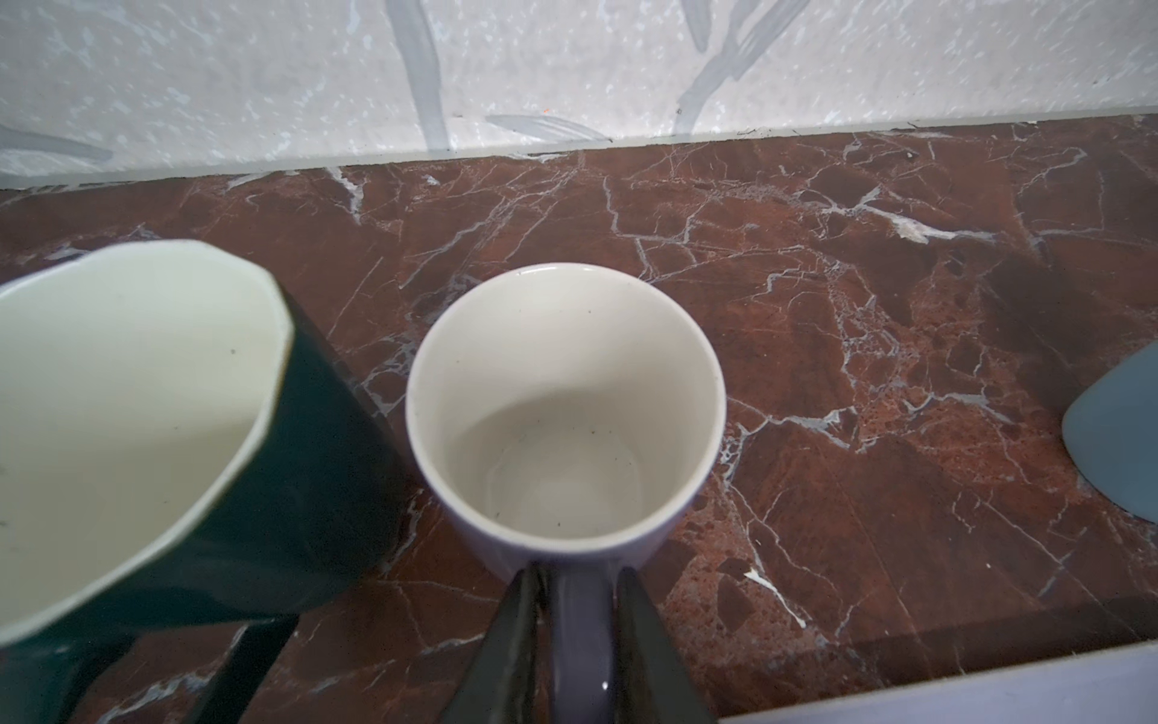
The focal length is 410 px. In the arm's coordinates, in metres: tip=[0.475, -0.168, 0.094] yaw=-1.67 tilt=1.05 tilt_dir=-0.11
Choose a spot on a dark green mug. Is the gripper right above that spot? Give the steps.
Dark green mug: at (211, 411)
Spot straight below the gripper: (577, 589)
Error right in the image ≈ -0.117 m
Error up in the image ≈ 0.050 m
Image right, in the arm's axes = (cos(yaw), sin(yaw)) = (cos(-1.67), sin(-1.67)) = (-0.099, -0.995)
Image up, in the arm's axes = (-sin(yaw), cos(yaw)) = (0.995, -0.099)
Move = error right * image right + error up * image up = -0.117 * (-0.099, -0.995) + 0.050 * (0.995, -0.099) = (0.061, 0.111) m
Goal = tip + move = (0.475, -0.168) + (0.061, 0.111) = (0.536, -0.057) m
Distance to move = sqrt(0.061^2 + 0.111^2) = 0.127 m
Lined up (within 0.02 m)? 0.127 >= 0.02, so no
